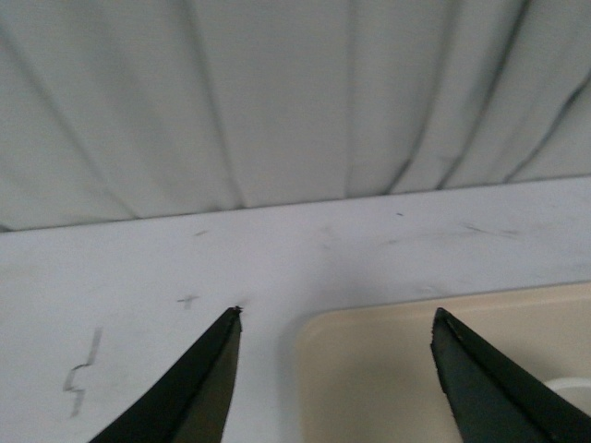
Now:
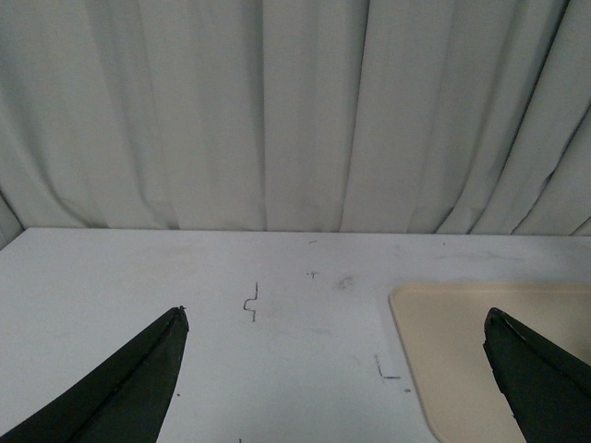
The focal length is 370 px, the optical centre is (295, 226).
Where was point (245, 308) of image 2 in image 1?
[66, 388]
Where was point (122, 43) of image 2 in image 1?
out of view
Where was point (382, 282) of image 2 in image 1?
[293, 307]
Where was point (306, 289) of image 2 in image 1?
[171, 334]
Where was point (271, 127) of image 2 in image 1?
[37, 72]
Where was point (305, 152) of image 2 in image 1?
[127, 109]
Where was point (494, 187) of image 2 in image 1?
[477, 124]
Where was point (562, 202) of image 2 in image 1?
[590, 135]
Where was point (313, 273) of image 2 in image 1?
[189, 298]
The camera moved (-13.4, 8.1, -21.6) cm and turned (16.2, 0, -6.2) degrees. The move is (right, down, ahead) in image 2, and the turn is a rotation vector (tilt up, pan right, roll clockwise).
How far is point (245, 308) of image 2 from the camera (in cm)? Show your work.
Match in image 1: (66, 388)
Lens distortion: small
Without the rotation = (66, 388) rotated by (-16.2, 0, 6.2) degrees = (-1, 501)
Disparity in x = -1 - 245 = -246 px
Pixels from centre = -1 - 295 = -296 px
Depth = (focal length × move right - pixels from centre × move ahead) / disparity = (370 × (-13.4) - (-296) × (-21.6)) / (-246) = (-4958 - 6393.6) / (-246) = -11351.6 / (-246) = 46.1 cm
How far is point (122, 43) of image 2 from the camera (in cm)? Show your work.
Match in image 1: out of view, so can't triangulate
Depth by eye ≈ 43.6 cm
